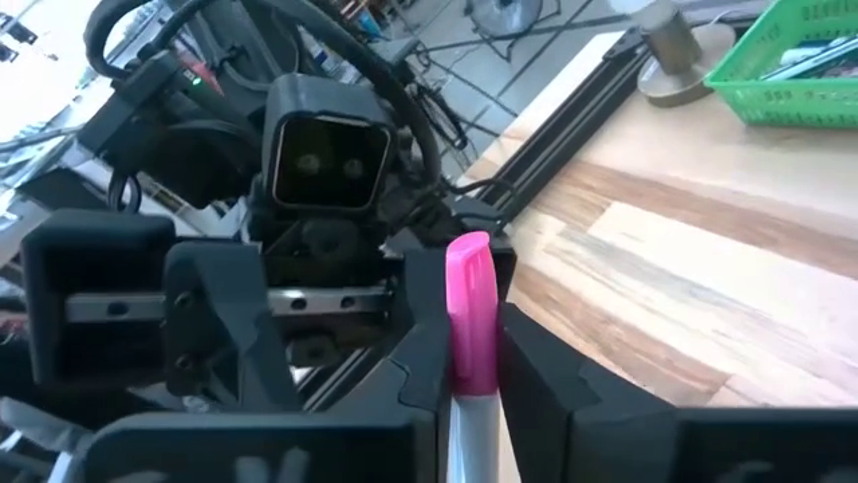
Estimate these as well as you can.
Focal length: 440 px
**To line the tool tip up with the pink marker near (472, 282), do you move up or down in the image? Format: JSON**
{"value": "up"}

